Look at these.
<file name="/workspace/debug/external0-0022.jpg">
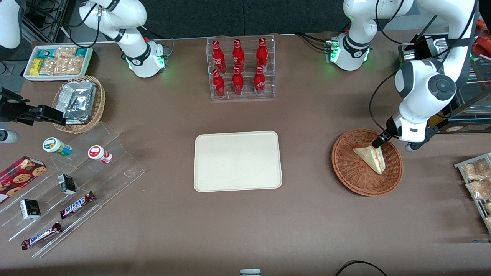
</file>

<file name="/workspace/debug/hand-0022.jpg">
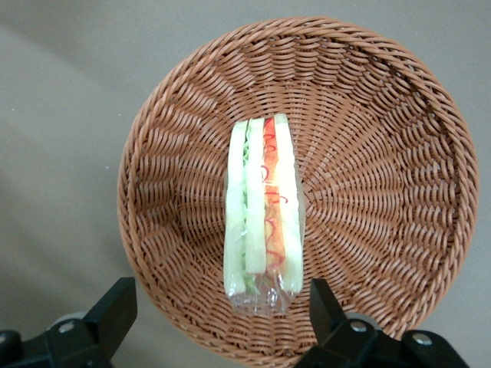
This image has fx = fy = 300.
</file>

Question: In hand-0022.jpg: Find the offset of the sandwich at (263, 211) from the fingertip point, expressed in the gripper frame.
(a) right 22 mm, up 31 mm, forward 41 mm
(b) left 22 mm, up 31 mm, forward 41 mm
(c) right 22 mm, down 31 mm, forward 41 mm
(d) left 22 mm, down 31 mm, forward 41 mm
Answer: (a)

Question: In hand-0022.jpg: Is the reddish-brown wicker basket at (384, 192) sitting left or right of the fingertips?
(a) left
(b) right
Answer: (b)

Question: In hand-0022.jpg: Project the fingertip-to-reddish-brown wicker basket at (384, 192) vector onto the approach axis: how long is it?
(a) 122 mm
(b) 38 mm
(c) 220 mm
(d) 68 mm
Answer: (a)

